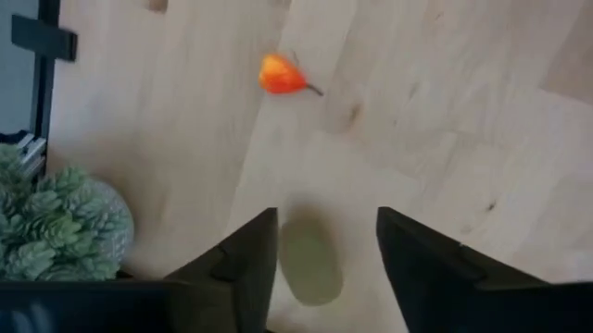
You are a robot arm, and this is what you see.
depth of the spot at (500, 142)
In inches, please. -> Approximately 8.8 inches.
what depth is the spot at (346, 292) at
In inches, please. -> Approximately 10.7 inches.
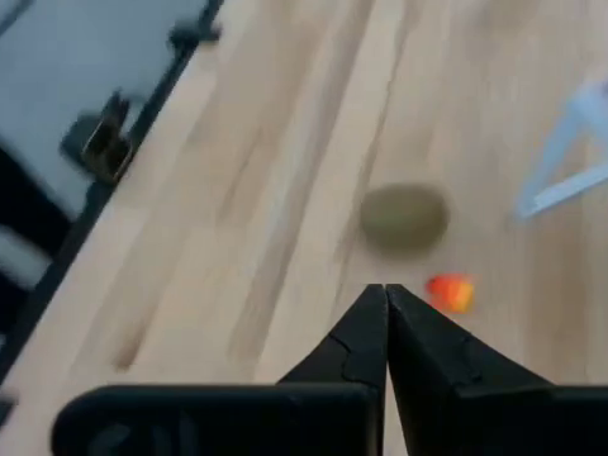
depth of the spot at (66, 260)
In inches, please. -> Approximately 14.7 inches.
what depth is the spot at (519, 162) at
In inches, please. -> Approximately 13.9 inches.
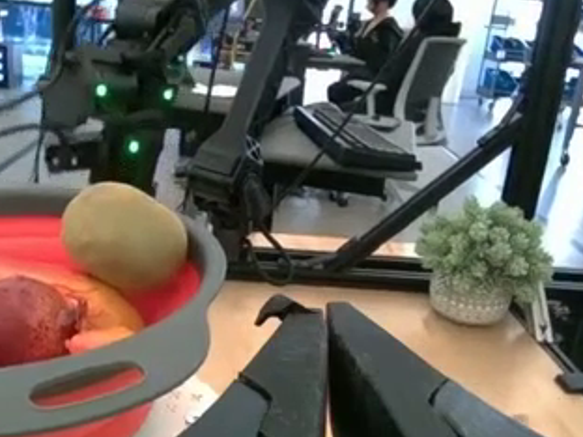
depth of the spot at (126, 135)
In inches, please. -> Approximately 22.8 inches.
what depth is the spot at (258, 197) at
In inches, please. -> Approximately 29.9 inches.
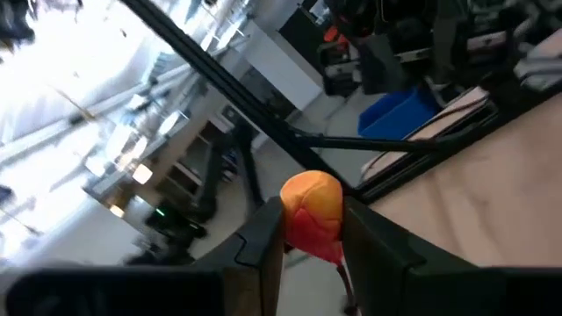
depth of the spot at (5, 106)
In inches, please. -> Approximately 127.2 inches.
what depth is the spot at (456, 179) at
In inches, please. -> Approximately 19.8 inches.
